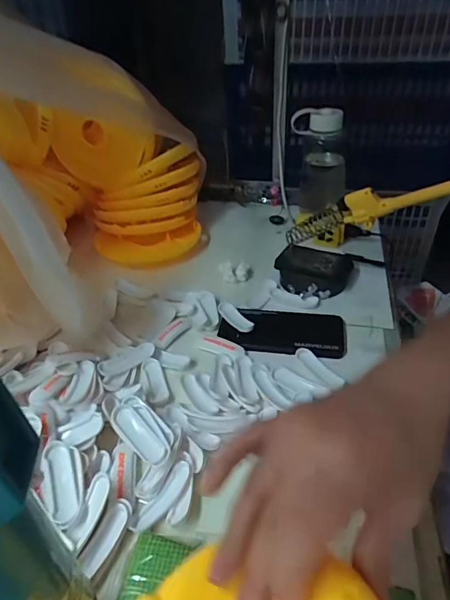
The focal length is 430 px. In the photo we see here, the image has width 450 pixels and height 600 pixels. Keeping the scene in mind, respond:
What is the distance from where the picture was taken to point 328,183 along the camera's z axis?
32.72 inches

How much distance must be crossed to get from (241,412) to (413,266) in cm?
139.3

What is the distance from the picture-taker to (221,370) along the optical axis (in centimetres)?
50.4

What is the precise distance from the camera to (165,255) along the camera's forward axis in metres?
0.729

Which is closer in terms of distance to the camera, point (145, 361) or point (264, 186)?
point (145, 361)

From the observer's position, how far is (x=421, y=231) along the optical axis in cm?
152.9

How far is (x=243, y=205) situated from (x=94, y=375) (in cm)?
50.1

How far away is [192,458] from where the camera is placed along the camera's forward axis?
16.27 inches

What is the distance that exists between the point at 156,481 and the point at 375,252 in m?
0.515

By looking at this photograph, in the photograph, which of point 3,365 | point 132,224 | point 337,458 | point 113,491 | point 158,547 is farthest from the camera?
point 132,224

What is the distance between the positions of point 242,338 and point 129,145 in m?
0.354

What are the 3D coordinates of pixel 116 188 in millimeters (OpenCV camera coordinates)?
(-174, -178, 692)

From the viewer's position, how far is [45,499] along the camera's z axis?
371 mm

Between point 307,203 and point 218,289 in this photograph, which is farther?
point 307,203

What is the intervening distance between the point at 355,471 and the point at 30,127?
68.6cm

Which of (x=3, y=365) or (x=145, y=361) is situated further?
(x=145, y=361)

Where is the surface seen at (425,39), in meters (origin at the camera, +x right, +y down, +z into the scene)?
(0.516, -0.671, 1.112)

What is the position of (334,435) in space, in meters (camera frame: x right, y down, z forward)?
(0.058, 0.072, 0.229)

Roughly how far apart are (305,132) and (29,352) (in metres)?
0.543

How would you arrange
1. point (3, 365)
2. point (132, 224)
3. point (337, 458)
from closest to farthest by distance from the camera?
point (337, 458)
point (3, 365)
point (132, 224)

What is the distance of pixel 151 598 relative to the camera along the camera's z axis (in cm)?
25.9

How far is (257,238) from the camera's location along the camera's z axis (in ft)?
2.678

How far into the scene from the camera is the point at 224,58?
1.289 meters
